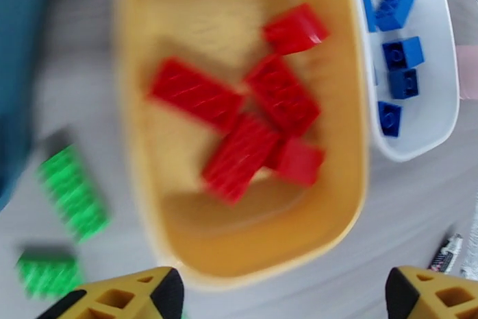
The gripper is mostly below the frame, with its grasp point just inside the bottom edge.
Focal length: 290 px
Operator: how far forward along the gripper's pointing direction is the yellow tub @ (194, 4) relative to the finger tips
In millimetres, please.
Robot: roughly 168 millimetres
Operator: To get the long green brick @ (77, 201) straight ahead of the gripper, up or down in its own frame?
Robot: down
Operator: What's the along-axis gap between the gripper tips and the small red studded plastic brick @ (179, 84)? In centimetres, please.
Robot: roughly 12.6 centimetres
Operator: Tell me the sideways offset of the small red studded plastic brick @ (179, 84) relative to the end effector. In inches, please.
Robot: left by 2.6 inches
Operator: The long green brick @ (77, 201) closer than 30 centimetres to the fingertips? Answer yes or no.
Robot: yes
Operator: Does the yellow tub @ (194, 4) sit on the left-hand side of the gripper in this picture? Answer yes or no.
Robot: yes
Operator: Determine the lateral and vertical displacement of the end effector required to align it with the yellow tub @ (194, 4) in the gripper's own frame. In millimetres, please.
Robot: left by 64 millimetres, then up by 94 millimetres
